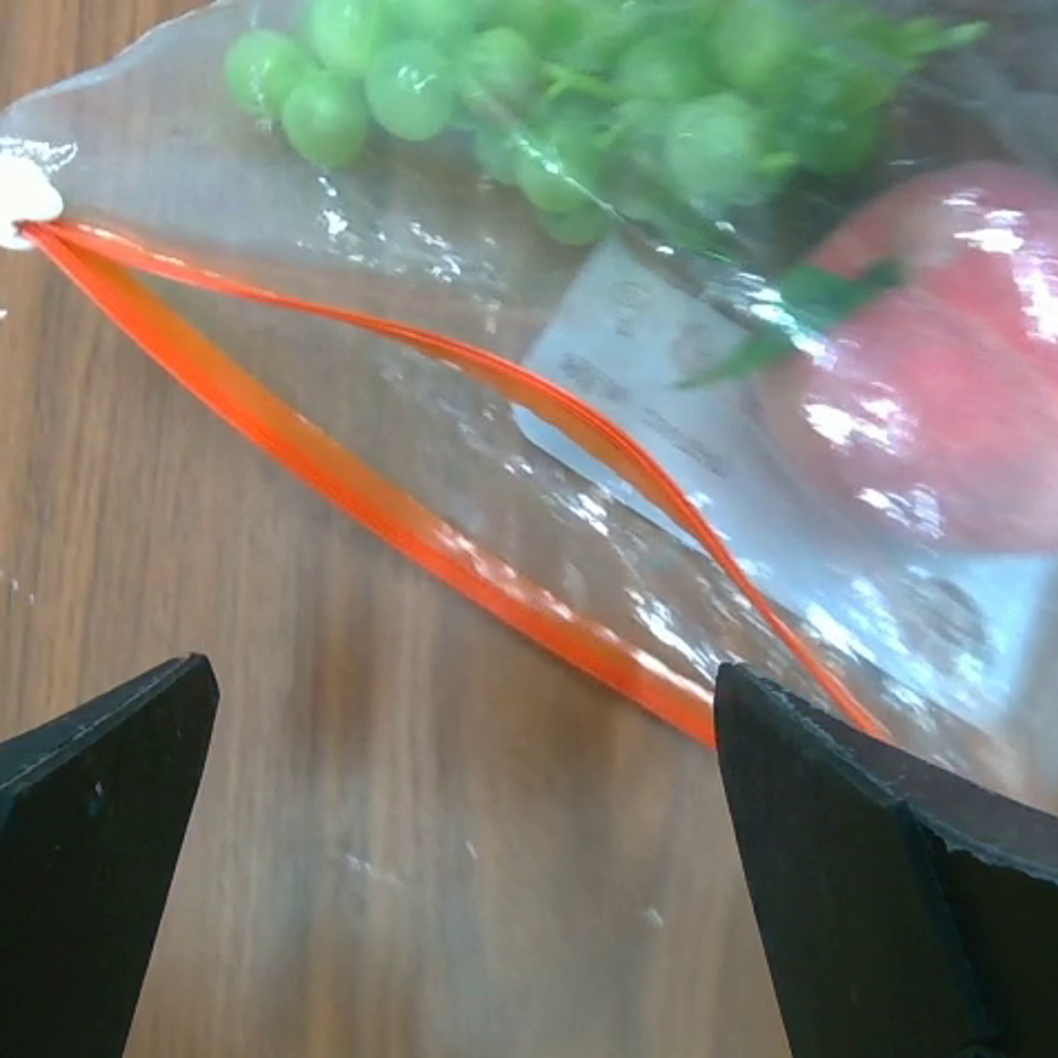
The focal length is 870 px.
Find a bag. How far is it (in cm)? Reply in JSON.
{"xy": [774, 316], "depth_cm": 20.9}
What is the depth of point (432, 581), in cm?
21.1
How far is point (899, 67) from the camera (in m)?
0.209
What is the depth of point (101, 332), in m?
0.214
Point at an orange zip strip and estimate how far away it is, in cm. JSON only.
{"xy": [98, 261], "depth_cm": 21.1}
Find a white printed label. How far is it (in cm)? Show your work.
Position in the image: (943, 621)
Opposite edges: (556, 318), (1025, 662)
Size in the image = sqrt((1025 - 556)^2 + (662 - 318)^2) = 582 px
Physical size ≈ 14.1 cm
Depth = focal length * physical size / size in the image = 870 * 14.1 / 582 = 21.1 cm
